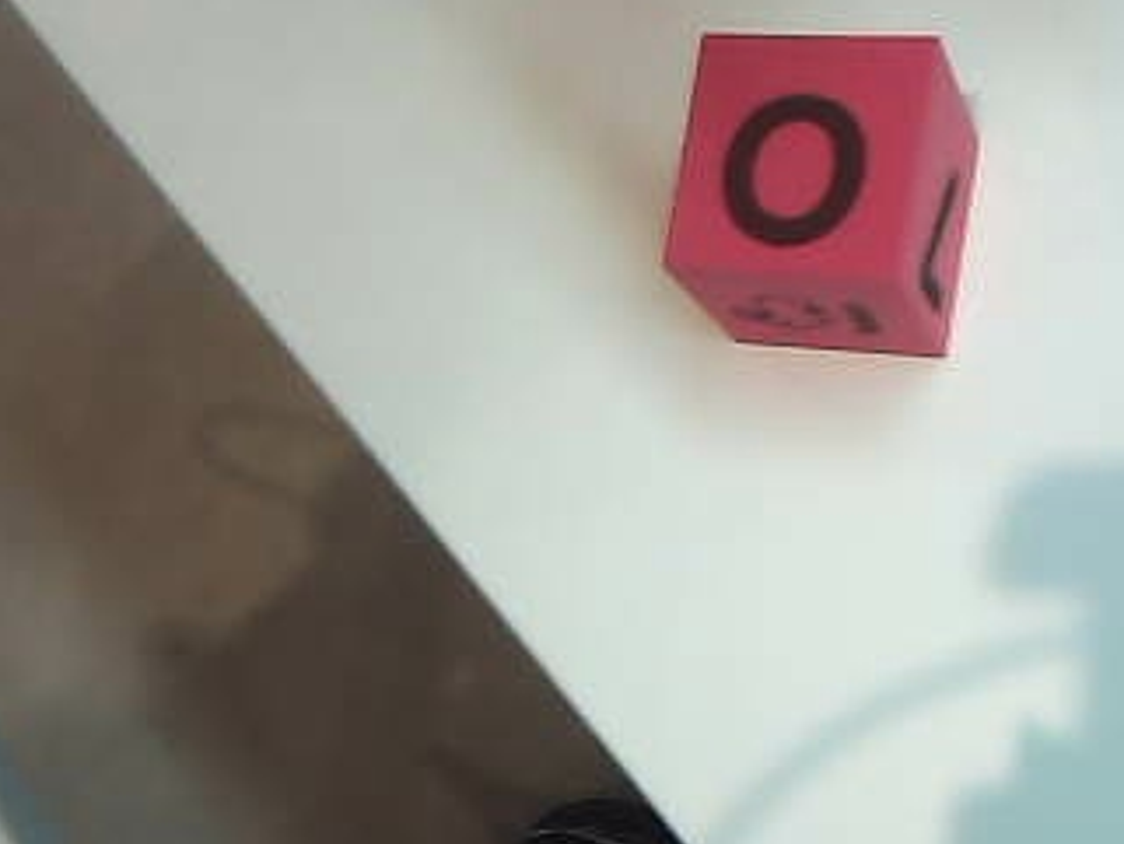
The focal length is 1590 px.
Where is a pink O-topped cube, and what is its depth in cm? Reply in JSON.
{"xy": [828, 141], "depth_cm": 31.5}
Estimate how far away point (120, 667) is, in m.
1.268
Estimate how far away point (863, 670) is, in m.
0.347
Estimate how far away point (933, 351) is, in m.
0.351
